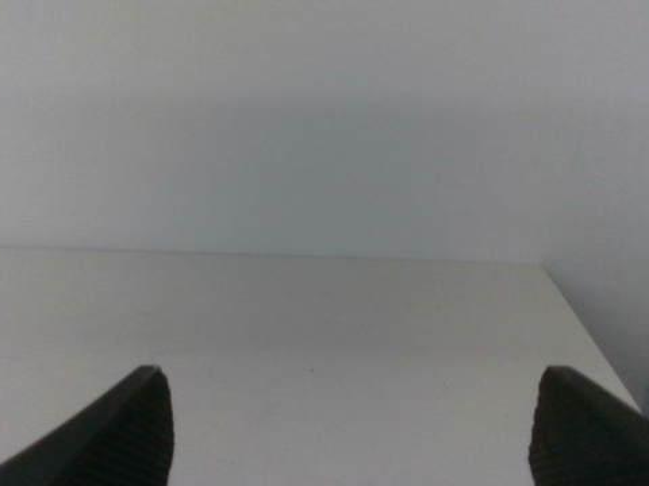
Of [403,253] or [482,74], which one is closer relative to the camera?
[482,74]

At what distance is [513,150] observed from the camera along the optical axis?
0.624 m

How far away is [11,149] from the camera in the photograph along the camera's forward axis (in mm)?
652

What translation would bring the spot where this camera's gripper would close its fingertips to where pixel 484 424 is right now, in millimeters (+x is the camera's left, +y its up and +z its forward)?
(-102, -92, 298)

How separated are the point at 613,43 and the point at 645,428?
0.579 meters

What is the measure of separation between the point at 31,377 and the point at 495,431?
12.98 inches

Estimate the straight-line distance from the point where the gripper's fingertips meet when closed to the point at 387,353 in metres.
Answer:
0.379

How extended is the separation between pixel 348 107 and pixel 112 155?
25.4 centimetres

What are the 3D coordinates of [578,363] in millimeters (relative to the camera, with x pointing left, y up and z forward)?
(-202, -96, 489)

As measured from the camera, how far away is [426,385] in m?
0.453

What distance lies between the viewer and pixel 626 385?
2.383 ft

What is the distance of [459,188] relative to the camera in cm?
64.4

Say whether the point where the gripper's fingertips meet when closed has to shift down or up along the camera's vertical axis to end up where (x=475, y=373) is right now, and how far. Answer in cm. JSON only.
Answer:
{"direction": "down", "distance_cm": 6.9}

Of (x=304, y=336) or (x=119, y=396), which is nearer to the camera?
(x=119, y=396)

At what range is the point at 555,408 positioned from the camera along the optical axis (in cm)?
10.8

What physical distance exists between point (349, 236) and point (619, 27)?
0.331 metres

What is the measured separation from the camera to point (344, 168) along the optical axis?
25.22 inches

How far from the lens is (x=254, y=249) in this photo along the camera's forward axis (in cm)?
68.4

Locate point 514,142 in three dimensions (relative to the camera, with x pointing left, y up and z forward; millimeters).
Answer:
(-192, 102, 621)

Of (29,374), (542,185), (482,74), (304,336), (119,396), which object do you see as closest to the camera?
(119,396)

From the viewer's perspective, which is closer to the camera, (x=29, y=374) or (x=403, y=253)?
(x=29, y=374)

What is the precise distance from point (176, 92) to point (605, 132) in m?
0.431

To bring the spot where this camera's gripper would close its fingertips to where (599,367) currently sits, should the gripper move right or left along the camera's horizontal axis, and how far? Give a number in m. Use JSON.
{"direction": "right", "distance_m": 0.210}

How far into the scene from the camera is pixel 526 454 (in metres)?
0.392

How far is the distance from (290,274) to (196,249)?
13.8cm

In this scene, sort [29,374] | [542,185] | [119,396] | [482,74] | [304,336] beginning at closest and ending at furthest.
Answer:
[119,396]
[29,374]
[304,336]
[482,74]
[542,185]

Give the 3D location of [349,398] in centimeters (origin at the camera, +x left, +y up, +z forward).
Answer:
(-1.8, -11.1, 43.5)
